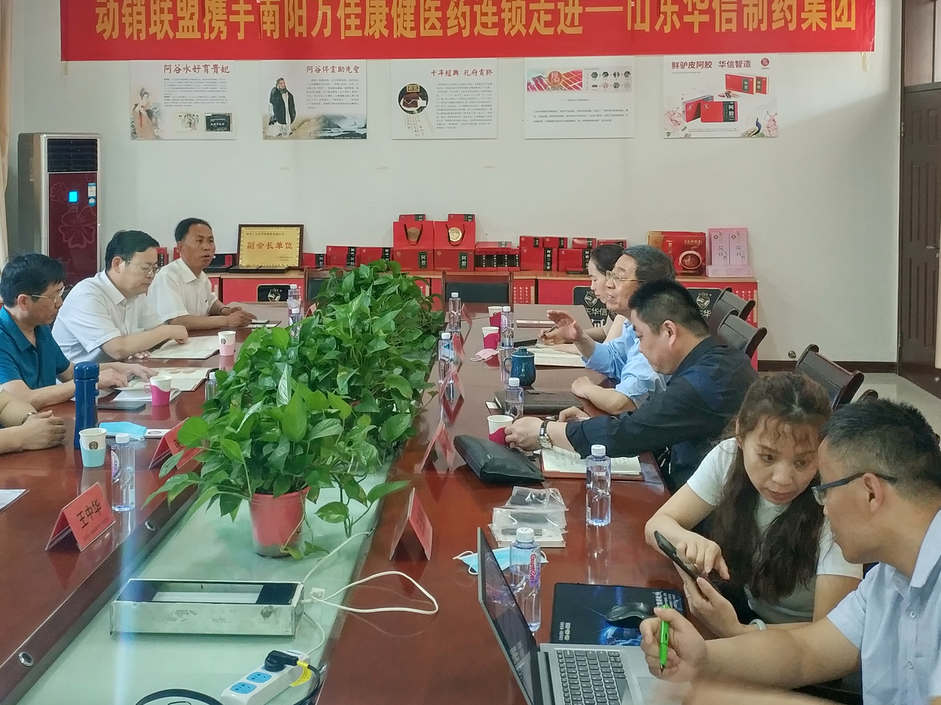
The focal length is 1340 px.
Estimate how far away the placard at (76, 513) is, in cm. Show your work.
Edges: (47, 550), (106, 498)
Actual size: about 17.7 cm
Size in the image = sqrt((106 - 47)^2 + (550 - 498)^2) = 79 px
Depth = focal length * actual size / size in the image = 1340 * 17.7 / 79 = 300.2 cm
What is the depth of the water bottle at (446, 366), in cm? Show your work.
Edges: (446, 330), (450, 401)
Actual size: about 27.4 cm
Size in the image = sqrt((450 - 446)^2 + (401 - 330)^2) = 71 px
Depth = focal length * actual size / size in the image = 1340 * 27.4 / 71 = 517.1 cm
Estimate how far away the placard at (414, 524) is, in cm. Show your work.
Edges: (416, 488), (407, 559)
Actual size: about 16.6 cm
Size in the image = sqrt((416 - 407)^2 + (559 - 488)^2) = 72 px
Depth = focal length * actual size / size in the image = 1340 * 16.6 / 72 = 308.9 cm
